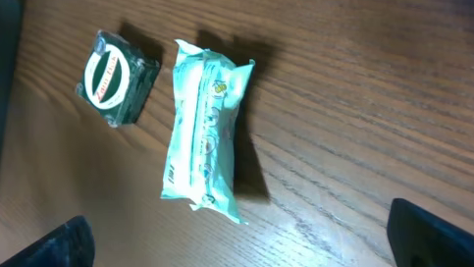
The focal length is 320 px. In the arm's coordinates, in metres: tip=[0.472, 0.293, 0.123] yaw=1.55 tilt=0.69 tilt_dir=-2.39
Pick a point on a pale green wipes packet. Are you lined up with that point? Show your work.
Pale green wipes packet: at (210, 81)
Spot straight below the gripper: (328, 181)
Offset right in the image ≈ -0.061 m
Offset up in the image ≈ 0.063 m
Image right, in the arm's axes = (cos(yaw), sin(yaw)) = (cos(1.55), sin(1.55)) = (0.021, 1.000)
Image up, in the arm's axes = (-sin(yaw), cos(yaw)) = (-1.000, 0.021)
Move = offset right * image right + offset up * image up = -0.061 * (0.021, 1.000) + 0.063 * (-1.000, 0.021) = (-0.064, -0.060) m
Target = tip + move = (0.472, 0.293) + (-0.064, -0.060) = (0.408, 0.233) m
Distance to move = sqrt((-0.064)^2 + (-0.060)^2) = 0.088 m
Lined up (within 0.02 m)? 0.088 >= 0.02, so no
